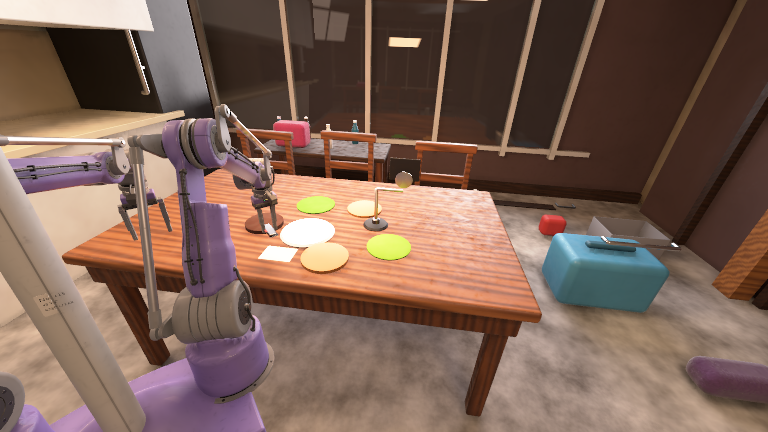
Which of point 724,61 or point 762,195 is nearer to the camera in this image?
point 762,195

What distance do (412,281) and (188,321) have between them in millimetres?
710

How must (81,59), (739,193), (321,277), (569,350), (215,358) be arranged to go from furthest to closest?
(81,59) → (739,193) → (569,350) → (321,277) → (215,358)

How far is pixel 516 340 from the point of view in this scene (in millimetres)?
1759

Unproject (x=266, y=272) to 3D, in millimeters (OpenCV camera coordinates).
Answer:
(-436, 210, 1100)

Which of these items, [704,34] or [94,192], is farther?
[704,34]

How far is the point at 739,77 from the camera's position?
2.398 m

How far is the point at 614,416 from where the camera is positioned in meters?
1.402

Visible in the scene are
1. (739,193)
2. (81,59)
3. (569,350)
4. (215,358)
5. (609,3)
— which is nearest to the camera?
(215,358)

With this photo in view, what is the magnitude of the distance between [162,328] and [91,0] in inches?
105.70

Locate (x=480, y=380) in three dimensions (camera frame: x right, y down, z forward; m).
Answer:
(0.407, 0.693, 1.249)

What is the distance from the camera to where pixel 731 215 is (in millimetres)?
2359

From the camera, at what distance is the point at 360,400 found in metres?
1.426

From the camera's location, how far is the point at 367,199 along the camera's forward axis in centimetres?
167.0

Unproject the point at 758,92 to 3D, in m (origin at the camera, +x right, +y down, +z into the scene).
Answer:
(2.843, -0.938, 2.251)

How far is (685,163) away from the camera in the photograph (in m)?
2.810

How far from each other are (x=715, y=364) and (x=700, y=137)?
7.314ft

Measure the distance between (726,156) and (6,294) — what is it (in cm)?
506.0

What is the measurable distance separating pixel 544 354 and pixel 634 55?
3.076 metres

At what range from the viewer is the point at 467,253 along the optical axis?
1249 millimetres

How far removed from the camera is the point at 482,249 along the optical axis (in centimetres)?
127.8

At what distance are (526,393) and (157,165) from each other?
324.5cm

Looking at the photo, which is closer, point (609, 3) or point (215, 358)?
point (215, 358)
